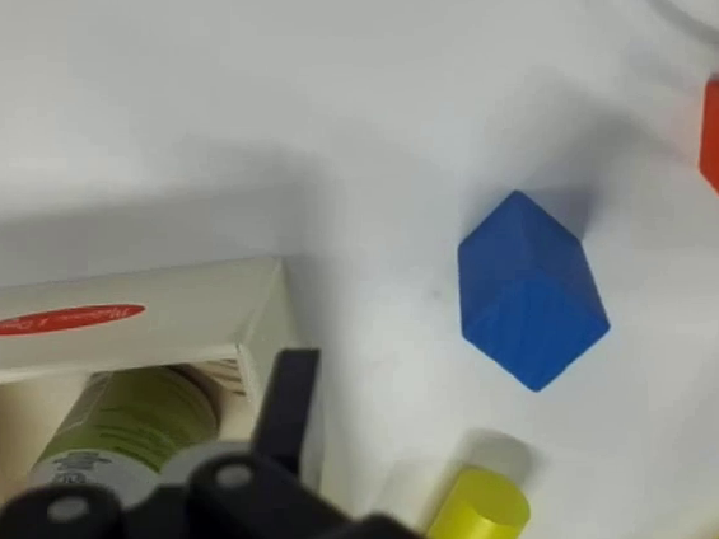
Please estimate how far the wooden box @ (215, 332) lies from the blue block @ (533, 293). About 9.4 centimetres.
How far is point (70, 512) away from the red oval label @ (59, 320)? Estimated: 20.6 centimetres.
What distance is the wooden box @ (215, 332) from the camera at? Depth: 27.8 centimetres.
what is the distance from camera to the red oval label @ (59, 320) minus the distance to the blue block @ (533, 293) Depth difference is 4.8 centimetres.
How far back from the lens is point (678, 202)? Maybe 30.0 centimetres.
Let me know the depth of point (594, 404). Close to 33.7 centimetres.
